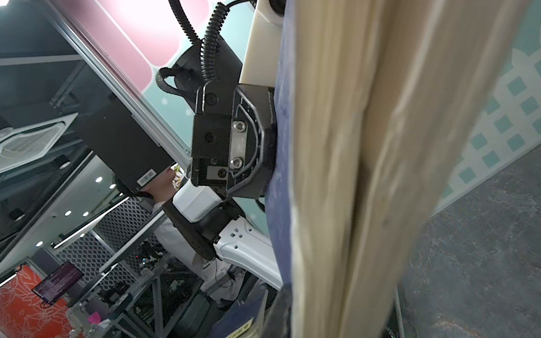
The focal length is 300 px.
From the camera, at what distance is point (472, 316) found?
388 mm

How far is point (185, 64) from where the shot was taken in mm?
267

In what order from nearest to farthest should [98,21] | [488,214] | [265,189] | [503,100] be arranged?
1. [265,189]
2. [488,214]
3. [503,100]
4. [98,21]

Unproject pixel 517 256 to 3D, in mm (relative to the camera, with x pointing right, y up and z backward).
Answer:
(353, -119, -388)

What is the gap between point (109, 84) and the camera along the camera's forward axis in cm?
76.9

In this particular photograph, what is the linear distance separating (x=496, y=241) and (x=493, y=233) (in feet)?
0.06

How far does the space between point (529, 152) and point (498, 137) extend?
8.5 centimetres

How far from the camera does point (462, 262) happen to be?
1.507 ft

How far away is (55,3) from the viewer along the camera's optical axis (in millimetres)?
756

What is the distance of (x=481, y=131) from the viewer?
1.903ft

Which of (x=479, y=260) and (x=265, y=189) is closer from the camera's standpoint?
(x=265, y=189)

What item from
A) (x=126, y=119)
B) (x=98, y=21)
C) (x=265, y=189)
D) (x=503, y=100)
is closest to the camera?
(x=265, y=189)

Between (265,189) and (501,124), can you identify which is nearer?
(265,189)

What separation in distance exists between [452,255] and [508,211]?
0.12 m

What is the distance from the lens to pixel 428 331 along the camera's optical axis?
42.8 centimetres

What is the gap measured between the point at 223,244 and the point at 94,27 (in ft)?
1.94

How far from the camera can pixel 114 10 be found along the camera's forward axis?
0.73 m

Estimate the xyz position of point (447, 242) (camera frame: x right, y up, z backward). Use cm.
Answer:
(32.4, -12.7, -51.4)

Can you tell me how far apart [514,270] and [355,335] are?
46.5cm

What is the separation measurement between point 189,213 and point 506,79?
2.148 feet

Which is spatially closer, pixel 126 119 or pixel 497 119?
pixel 497 119

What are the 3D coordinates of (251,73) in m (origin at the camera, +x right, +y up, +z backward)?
(-0.012, 0.061, -0.202)

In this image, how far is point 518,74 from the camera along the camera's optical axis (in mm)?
520
